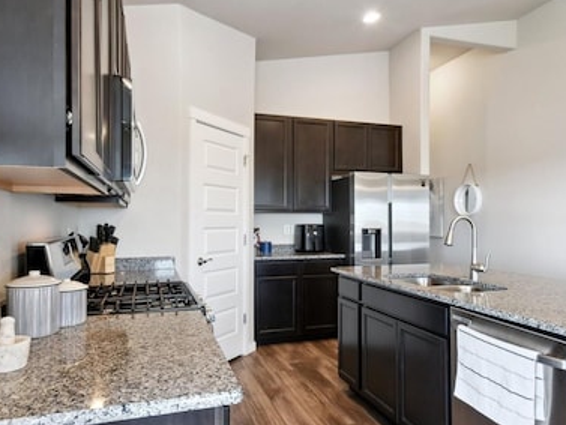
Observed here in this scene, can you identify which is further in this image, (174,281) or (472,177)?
(472,177)

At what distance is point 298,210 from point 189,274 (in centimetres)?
174

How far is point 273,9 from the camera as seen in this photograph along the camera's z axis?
3.99 metres

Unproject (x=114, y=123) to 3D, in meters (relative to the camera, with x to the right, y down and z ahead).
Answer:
(-0.55, -0.29, 1.55)

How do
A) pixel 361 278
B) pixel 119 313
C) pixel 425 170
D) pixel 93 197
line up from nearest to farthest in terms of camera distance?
1. pixel 119 313
2. pixel 93 197
3. pixel 361 278
4. pixel 425 170

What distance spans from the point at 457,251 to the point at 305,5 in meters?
3.35

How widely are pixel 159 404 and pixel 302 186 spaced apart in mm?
4180

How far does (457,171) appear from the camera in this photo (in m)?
5.62

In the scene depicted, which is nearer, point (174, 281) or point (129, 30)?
point (174, 281)

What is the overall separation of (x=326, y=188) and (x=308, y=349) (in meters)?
1.76

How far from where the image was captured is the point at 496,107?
5.01m

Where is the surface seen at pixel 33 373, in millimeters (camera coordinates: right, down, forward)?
(-577, 376, 1094)

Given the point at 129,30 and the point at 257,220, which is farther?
the point at 257,220

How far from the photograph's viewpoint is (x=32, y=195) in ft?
6.81

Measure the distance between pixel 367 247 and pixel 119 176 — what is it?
10.9ft

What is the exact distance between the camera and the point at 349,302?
3.14 m

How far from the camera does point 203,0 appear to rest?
3.72m

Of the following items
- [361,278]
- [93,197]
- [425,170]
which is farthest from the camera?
[425,170]

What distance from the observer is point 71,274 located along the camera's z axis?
7.18ft

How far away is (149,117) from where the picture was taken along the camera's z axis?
144 inches

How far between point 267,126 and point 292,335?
2220 millimetres

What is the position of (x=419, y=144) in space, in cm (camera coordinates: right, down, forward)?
(152, -74, 489)

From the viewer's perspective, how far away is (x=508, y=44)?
15.5ft
